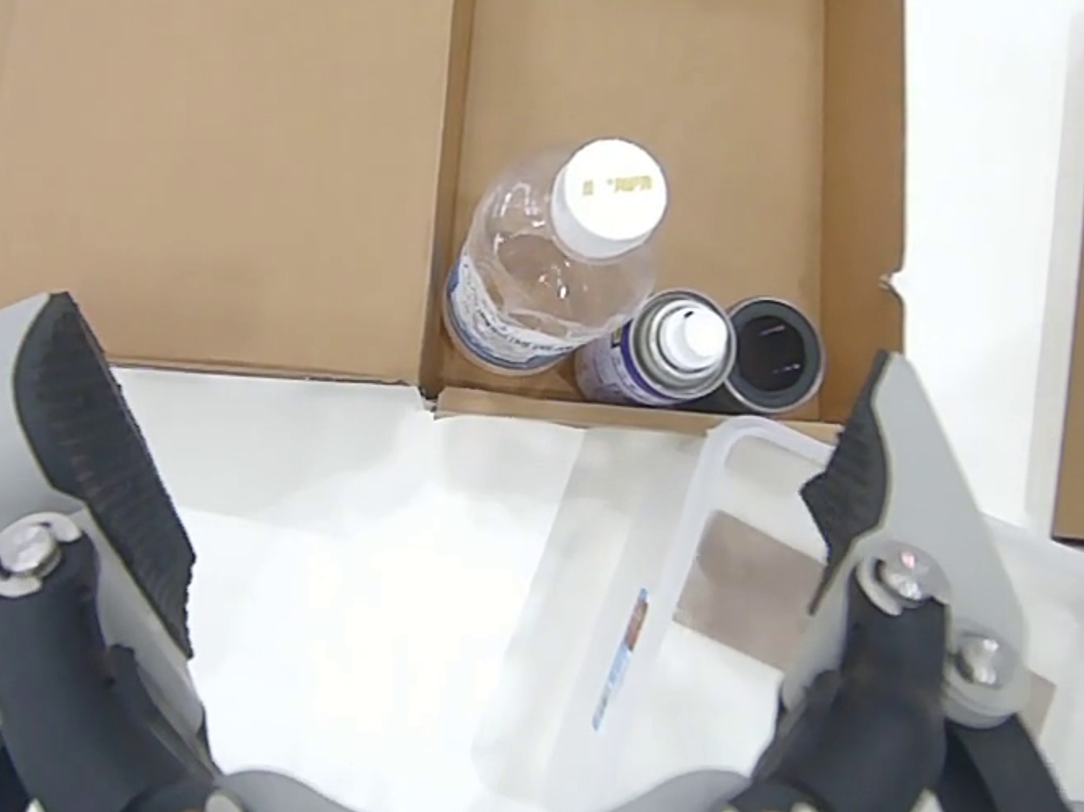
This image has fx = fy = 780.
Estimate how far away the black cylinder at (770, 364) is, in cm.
34.2
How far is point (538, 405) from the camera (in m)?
0.322
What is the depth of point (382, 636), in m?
0.365
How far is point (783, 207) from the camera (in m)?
0.423
